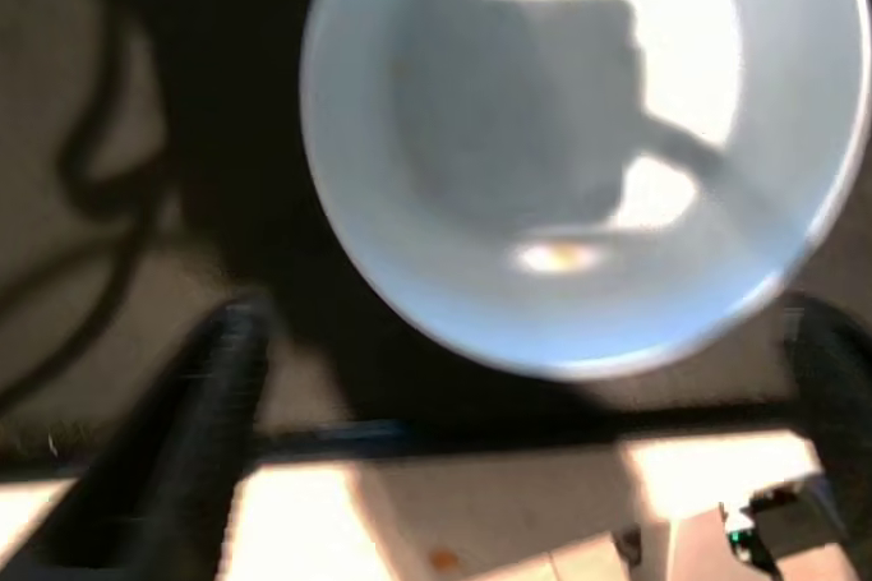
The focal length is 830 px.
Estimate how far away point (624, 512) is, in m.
0.283
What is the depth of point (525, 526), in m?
0.282
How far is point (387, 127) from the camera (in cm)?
21.6
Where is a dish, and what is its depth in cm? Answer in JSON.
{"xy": [587, 125], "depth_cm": 22.2}
